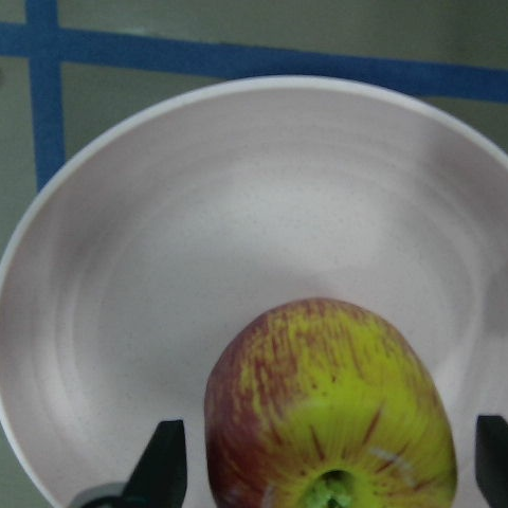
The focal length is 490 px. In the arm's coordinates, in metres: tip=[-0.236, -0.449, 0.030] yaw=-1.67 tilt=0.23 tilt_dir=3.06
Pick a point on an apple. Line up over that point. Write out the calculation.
Apple: at (324, 413)
Where the gripper would land: (320, 382)
Error right in the image ≈ -0.003 m
Error up in the image ≈ 0.034 m, ignoring height (the point only appears below the landing spot because of the viewpoint)
Image right, in the arm's axes = (cos(yaw), sin(yaw)) = (cos(-1.67), sin(-1.67)) = (-0.099, -0.995)
Image up, in the arm's axes = (-sin(yaw), cos(yaw)) = (0.995, -0.099)
Move = error right × image right + error up × image up = -0.003 × (-0.099, -0.995) + 0.034 × (0.995, -0.099) = (0.034, 0.000) m
New position = tip + move = (-0.236, -0.449) + (0.034, 0.000) = (-0.202, -0.449) m
Distance to move = √(0.034² + 0.000²) = 0.034 m
Lined up before the move (within 0.02 m)? 0.034 ≥ 0.02, so no
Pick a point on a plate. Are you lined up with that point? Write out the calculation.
Plate: at (245, 196)
Where the gripper would land: (320, 382)
Error right in the image ≈ -0.025 m
Error up in the image ≈ 0.073 m
Image right, in the arm's axes = (cos(yaw), sin(yaw)) = (cos(-1.67), sin(-1.67)) = (-0.099, -0.995)
Image up, in the arm's axes = (-sin(yaw), cos(yaw)) = (0.995, -0.099)
Move = error right × image right + error up × image up = -0.025 × (-0.099, -0.995) + 0.073 × (0.995, -0.099) = (0.075, 0.018) m
New position = tip + move = (-0.236, -0.449) + (0.075, 0.018) = (-0.161, -0.431) m
Distance to move = √(0.075² + 0.018²) = 0.077 m
Lined up (within 0.02 m)? 0.077 ≥ 0.02, so no
